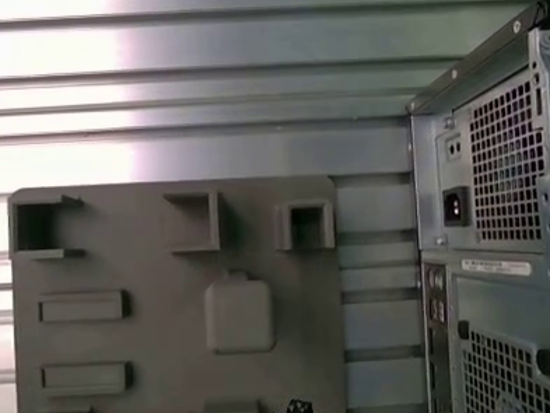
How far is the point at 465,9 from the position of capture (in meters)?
0.398

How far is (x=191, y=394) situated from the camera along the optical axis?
14.20 inches

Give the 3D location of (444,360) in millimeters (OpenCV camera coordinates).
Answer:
(103, 94, 341)

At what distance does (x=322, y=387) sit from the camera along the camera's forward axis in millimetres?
368

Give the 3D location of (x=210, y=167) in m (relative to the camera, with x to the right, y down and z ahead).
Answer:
(-0.044, -0.027, 0.377)

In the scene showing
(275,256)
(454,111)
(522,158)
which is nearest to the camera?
(522,158)

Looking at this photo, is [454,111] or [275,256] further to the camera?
[275,256]

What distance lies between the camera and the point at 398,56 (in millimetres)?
392

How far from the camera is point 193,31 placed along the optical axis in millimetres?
384

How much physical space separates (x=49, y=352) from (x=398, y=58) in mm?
310

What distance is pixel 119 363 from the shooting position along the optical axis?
13.90 inches

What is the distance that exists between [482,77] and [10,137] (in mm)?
300

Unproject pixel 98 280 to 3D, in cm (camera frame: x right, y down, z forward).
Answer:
(-11.7, 4.9, 36.1)

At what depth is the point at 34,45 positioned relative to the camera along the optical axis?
1.232ft

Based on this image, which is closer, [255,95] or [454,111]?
[454,111]

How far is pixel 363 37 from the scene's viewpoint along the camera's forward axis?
1.285 feet

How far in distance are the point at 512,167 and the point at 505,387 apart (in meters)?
0.106

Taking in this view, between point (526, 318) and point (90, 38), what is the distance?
319mm

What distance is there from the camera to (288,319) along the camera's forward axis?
0.369 m

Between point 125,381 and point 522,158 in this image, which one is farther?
point 125,381

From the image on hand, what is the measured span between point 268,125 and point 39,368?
220 mm

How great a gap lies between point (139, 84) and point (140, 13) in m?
0.050

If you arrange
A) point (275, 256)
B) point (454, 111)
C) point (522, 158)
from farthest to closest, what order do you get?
point (275, 256) → point (454, 111) → point (522, 158)
